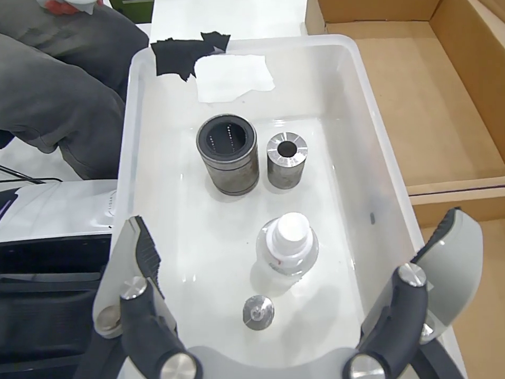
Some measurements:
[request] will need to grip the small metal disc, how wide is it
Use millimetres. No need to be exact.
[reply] 23
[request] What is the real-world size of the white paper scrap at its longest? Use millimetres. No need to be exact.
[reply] 72
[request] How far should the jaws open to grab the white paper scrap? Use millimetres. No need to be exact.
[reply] 46
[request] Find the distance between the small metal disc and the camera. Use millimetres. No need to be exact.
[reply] 183
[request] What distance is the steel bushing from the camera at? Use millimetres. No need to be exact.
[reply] 232
